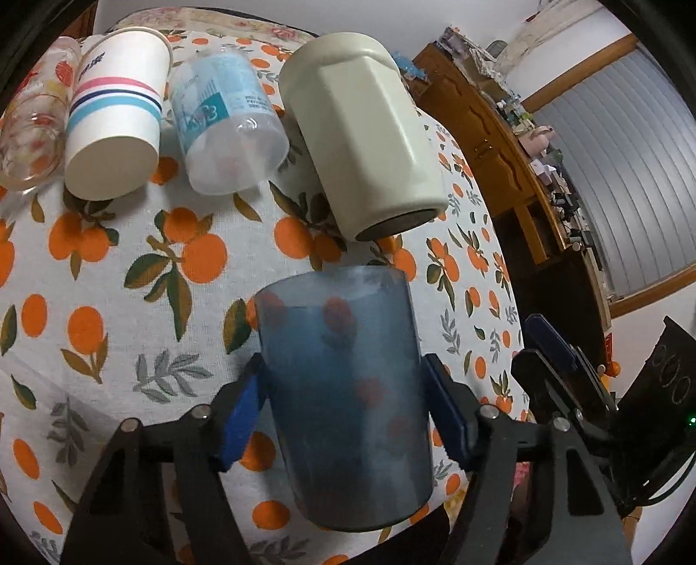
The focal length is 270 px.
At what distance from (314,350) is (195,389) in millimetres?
66

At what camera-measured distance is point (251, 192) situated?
0.147 m

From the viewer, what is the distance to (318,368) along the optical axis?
83 millimetres

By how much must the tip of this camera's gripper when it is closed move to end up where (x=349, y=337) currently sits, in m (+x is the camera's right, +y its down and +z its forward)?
(0.001, -0.019, -0.047)

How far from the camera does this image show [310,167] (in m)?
0.179

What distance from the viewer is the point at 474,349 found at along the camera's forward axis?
0.739ft

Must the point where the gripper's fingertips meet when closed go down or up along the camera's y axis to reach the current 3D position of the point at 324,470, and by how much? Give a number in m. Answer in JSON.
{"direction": "down", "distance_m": 0.028}

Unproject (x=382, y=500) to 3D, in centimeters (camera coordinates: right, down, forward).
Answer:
(1.3, 7.6, 7.3)

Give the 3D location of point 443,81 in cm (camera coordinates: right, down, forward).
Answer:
(67.6, -144.3, 134.4)

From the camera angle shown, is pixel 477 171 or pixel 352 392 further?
pixel 477 171

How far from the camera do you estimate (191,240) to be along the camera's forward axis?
120 mm

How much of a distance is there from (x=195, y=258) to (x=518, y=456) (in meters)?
0.160

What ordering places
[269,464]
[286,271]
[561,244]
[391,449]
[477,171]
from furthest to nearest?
[477,171] > [561,244] > [286,271] > [269,464] > [391,449]

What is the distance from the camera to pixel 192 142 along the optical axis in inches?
3.67

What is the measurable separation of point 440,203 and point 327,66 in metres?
0.109

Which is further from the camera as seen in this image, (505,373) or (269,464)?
(505,373)

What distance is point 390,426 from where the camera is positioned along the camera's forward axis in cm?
8.1

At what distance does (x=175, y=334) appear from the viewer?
0.341 ft

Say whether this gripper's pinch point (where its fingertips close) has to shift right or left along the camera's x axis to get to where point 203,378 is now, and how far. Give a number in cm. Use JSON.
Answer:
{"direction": "left", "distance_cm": 6.5}

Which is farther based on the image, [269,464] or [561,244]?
[561,244]

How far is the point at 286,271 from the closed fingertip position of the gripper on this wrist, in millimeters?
57

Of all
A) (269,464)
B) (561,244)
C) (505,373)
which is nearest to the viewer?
(269,464)

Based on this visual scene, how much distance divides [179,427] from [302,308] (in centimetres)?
5.8

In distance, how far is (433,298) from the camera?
0.687 feet

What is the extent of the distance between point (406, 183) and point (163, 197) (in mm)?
130

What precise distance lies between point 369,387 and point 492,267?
0.281 metres

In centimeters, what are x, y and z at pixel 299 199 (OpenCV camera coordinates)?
(-3.0, -5.8, 16.6)
